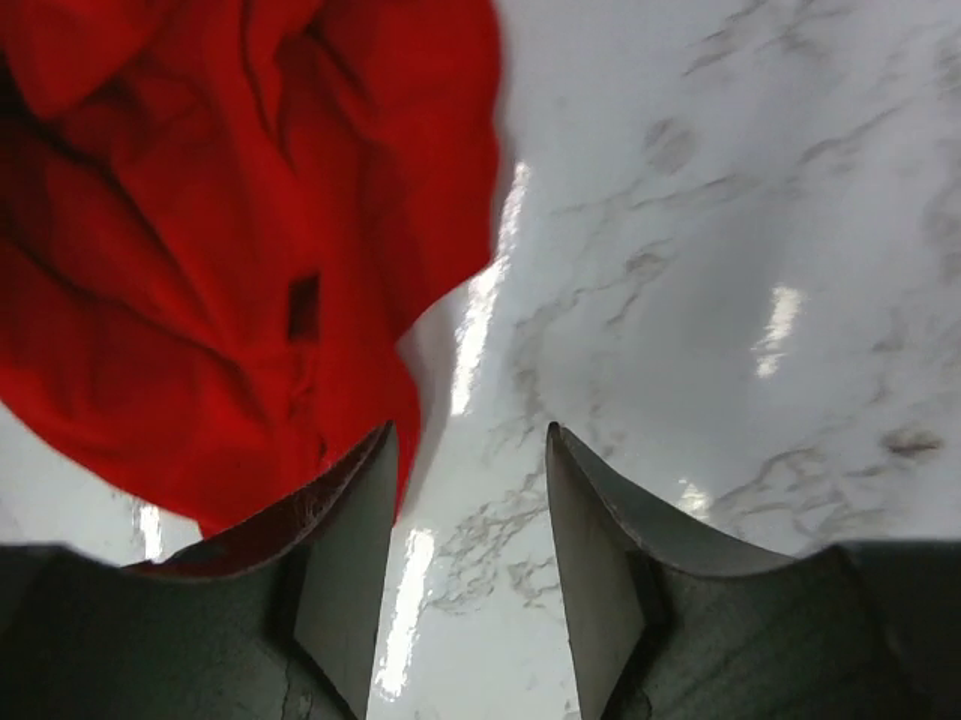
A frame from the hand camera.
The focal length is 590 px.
I need to line up with the red cloth seen at (248, 186). How far sideways? Tell me briefly. Roughly 6.2 cm left for the red cloth seen at (248, 186).
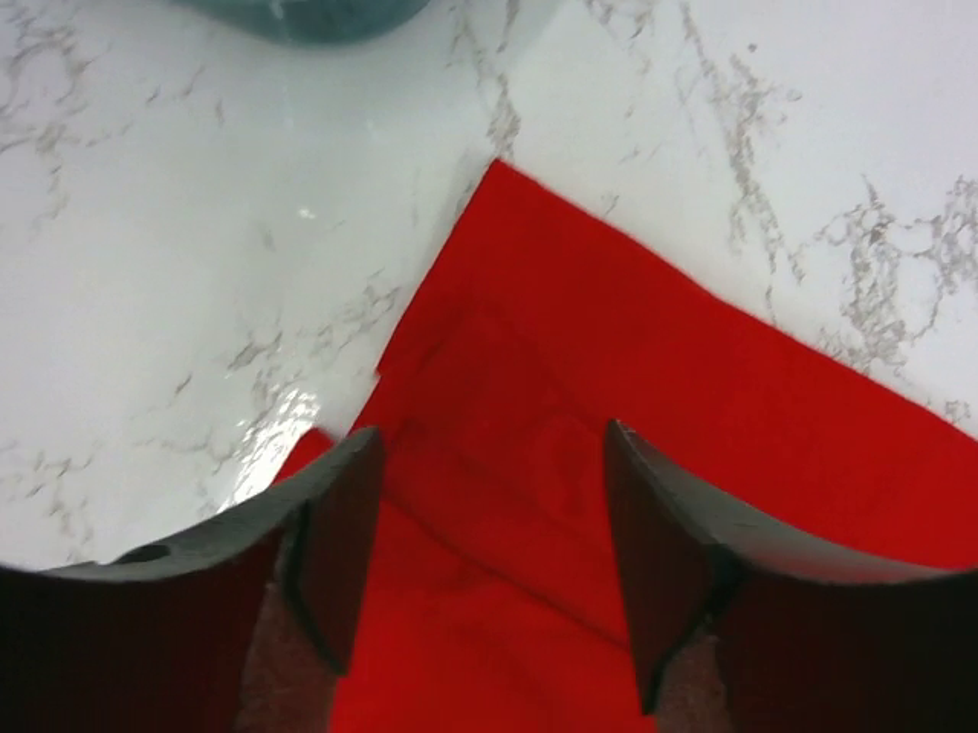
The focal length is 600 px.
I need to line up with the red cloth seen at (544, 327). How far sideways? Tell me briefly. Roughly 1.8 cm right for the red cloth seen at (544, 327).
